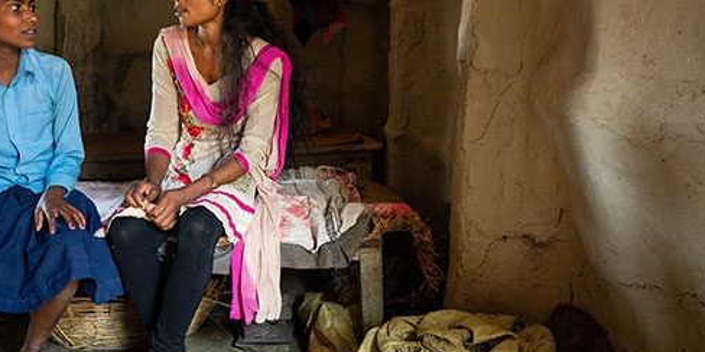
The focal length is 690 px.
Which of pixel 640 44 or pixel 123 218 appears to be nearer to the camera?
pixel 640 44

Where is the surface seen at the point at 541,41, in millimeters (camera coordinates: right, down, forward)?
(682, -489, 2478)

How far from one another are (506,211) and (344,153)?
1558 mm

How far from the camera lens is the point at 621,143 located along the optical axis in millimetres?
1973

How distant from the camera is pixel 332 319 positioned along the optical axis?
2785 mm

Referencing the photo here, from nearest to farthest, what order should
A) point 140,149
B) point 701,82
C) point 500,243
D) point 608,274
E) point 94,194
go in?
point 701,82 < point 608,274 < point 500,243 < point 94,194 < point 140,149

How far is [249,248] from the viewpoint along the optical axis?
8.33ft

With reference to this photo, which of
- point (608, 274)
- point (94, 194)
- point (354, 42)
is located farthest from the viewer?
point (354, 42)

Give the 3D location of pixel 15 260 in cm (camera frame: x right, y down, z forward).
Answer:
(-109, 27, 228)

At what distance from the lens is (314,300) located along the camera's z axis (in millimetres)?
3069

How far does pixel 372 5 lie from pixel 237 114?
250 centimetres

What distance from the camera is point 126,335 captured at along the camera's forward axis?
2.82 meters

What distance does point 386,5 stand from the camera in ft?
15.6

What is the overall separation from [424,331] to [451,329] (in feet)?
0.31

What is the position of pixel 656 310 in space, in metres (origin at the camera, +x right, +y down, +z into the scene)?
(0.88, 0.39, 2.01)

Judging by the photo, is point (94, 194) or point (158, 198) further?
point (94, 194)

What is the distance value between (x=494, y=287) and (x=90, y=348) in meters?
1.62

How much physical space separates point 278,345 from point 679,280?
5.30 ft

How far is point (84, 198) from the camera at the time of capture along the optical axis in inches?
101

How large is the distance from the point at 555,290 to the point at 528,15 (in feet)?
3.44

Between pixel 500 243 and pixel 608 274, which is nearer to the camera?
pixel 608 274

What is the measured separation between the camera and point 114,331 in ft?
9.20

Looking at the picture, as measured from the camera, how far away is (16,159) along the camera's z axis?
2485 mm
